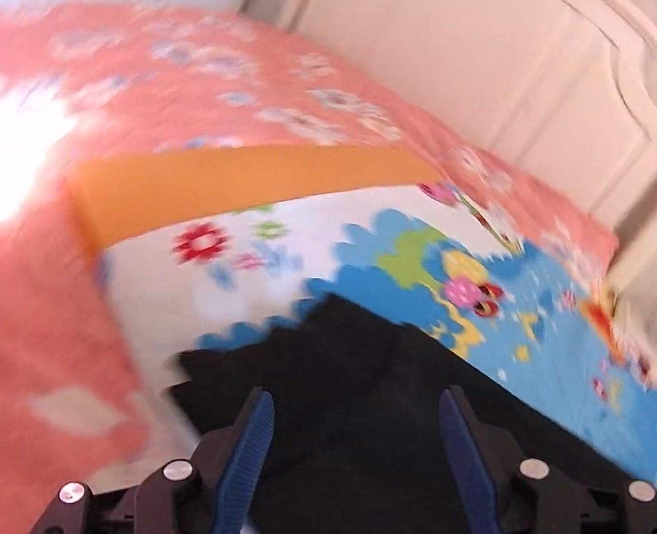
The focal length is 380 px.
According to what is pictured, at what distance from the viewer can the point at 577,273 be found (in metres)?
0.57

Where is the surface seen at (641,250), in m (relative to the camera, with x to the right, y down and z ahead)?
(0.762, -0.060, 0.710)

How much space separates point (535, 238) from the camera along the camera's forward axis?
0.60m

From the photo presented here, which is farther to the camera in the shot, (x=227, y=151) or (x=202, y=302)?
(x=227, y=151)

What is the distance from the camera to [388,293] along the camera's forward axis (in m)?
0.33

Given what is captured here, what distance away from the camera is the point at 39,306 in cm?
19.9

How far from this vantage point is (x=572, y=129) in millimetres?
785

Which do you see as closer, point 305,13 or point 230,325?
point 230,325

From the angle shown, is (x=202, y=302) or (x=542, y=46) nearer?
(x=202, y=302)

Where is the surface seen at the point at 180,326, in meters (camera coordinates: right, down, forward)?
(-0.092, 0.035, 0.222)

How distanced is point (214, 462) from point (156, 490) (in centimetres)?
1.6

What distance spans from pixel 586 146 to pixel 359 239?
78.7 cm

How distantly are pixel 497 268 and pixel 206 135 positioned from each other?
41.1cm

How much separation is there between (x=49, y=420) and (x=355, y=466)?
0.546 feet

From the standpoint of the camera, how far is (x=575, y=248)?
0.62 meters

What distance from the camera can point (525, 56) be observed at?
81.6cm

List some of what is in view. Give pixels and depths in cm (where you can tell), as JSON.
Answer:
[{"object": "black pants", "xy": [380, 490]}, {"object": "white headboard", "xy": [485, 49], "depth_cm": 88.6}]

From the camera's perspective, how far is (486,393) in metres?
0.23
